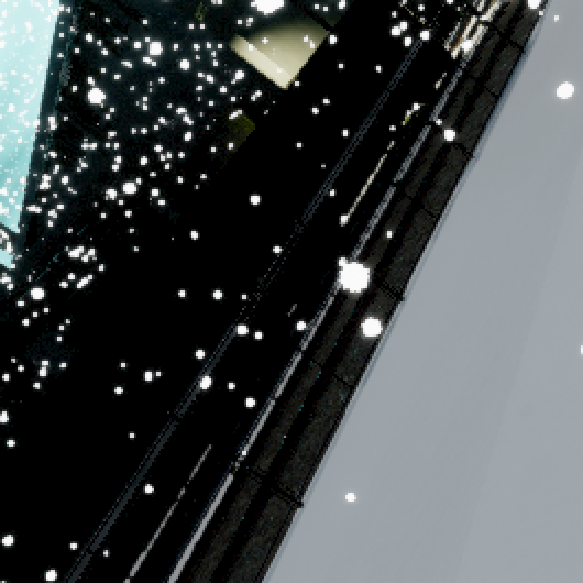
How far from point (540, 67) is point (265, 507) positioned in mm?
11072

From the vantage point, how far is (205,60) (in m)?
33.6

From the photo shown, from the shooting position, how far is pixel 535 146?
12.2m

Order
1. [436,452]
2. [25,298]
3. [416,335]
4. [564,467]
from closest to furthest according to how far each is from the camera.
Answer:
[564,467] < [436,452] < [416,335] < [25,298]

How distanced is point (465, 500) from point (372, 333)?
2172 millimetres

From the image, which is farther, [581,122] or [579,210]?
[581,122]

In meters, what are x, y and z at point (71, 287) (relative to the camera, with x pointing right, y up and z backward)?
(-11.00, 0.08, -34.53)

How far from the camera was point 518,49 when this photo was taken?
17679mm

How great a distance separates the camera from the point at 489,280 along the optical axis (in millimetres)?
9476

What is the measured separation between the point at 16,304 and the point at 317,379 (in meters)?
23.6

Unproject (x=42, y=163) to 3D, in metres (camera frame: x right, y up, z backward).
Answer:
(-15.16, 7.51, -42.80)

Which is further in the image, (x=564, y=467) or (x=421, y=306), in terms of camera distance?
(x=421, y=306)

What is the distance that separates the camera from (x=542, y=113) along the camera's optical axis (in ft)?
42.9

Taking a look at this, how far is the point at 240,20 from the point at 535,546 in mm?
31479

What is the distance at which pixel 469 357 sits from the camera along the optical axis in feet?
27.8

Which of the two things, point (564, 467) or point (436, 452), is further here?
point (436, 452)

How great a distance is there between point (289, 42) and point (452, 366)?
28861 mm

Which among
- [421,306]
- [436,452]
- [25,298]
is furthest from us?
[25,298]

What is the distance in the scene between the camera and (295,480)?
402 inches

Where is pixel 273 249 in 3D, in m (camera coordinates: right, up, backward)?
(-0.48, 0.92, -17.12)

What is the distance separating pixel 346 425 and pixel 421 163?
10.3 m

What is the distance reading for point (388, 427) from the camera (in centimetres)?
876

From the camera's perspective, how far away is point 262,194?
1891 centimetres
